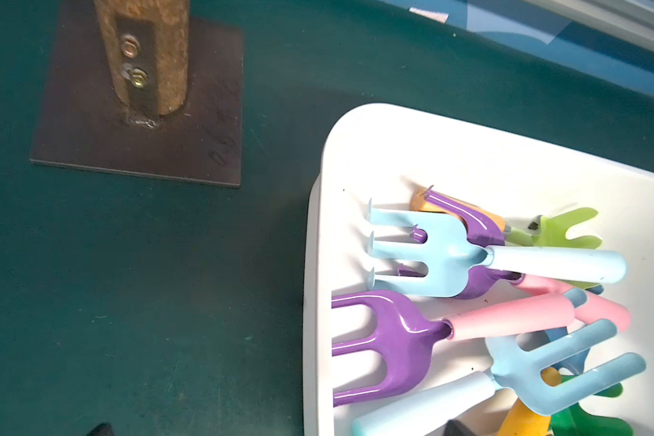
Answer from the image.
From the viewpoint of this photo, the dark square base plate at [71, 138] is 226 mm away.
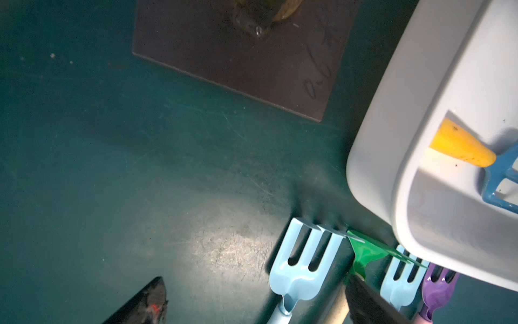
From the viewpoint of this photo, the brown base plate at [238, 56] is 130 mm away.
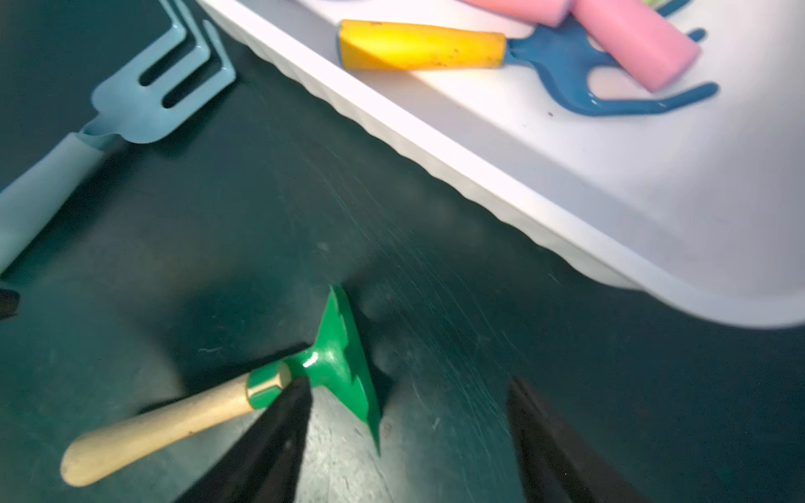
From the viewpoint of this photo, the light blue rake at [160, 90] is 194 mm away.
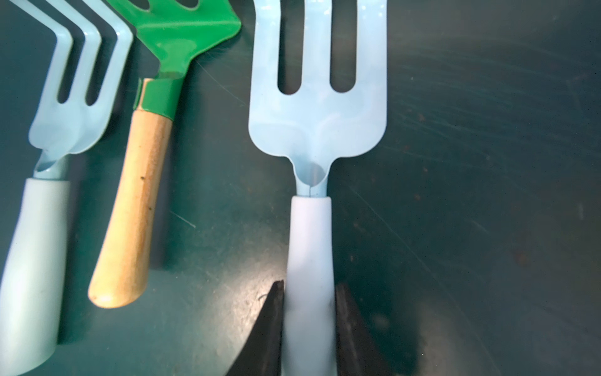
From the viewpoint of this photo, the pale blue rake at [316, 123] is 105 mm away.
